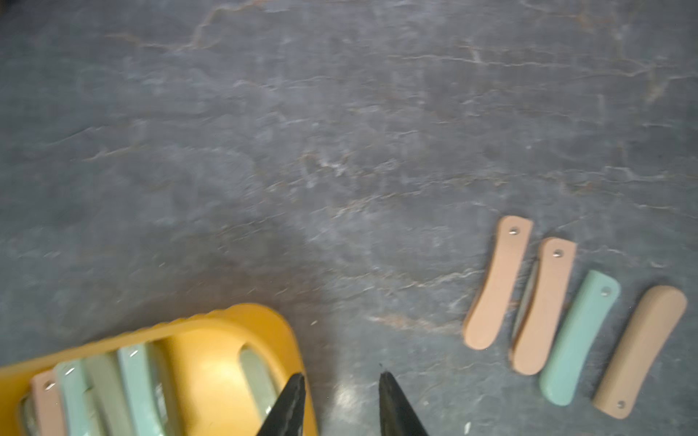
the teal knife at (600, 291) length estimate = 10 cm
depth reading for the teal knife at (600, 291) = 18 cm
